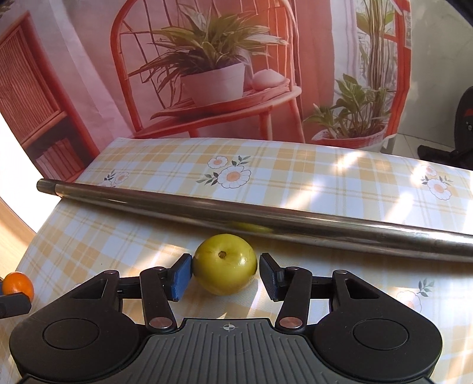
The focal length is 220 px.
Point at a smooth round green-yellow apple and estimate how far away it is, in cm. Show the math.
Location: (224, 261)
Edges: (197, 280), (252, 247)
Apparent size = √((252 − 197)² + (280 − 247)²) = 64 px
Actual size ≈ 4.5 cm
Depth = focal length × actual size ÷ apparent size = 220 × 4.5 ÷ 64 = 15.5 cm
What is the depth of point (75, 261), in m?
0.223
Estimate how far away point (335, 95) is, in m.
0.517
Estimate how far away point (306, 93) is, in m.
0.502
